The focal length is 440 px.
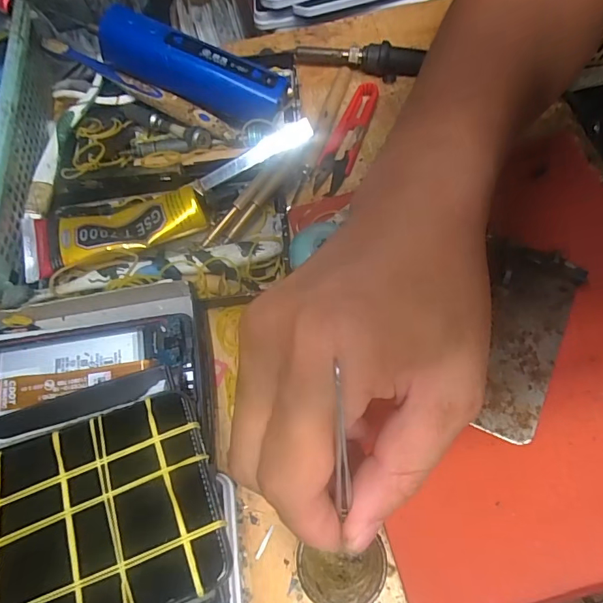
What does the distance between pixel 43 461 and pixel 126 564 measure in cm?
5.3

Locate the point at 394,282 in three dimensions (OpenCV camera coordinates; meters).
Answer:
(0.029, -0.006, 0.137)

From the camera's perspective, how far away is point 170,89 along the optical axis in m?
0.327

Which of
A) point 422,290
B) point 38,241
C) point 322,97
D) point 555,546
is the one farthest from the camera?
point 322,97

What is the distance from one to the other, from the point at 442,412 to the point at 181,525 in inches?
4.01

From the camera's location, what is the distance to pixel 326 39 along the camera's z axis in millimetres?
381

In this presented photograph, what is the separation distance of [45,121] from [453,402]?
1.189 ft

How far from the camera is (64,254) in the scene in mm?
275

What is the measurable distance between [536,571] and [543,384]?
0.092 meters

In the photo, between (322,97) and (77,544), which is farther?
(322,97)

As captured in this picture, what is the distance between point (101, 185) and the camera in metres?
0.315

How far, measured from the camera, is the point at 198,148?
1.036 feet

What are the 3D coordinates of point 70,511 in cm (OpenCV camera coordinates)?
(-8.6, 7.8, 16.3)

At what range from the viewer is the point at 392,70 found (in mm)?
347

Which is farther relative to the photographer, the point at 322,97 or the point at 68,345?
the point at 322,97

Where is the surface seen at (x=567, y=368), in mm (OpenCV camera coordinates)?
(147, 37, 245)

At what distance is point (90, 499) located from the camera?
16.5cm

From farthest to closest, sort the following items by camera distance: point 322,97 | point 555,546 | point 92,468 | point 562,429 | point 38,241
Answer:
point 322,97, point 38,241, point 562,429, point 555,546, point 92,468

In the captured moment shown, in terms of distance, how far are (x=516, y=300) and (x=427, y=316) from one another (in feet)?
0.497

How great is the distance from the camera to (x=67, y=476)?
170 mm

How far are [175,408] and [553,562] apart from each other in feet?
0.630

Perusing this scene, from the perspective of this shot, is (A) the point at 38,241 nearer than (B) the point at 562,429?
No

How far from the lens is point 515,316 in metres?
0.257
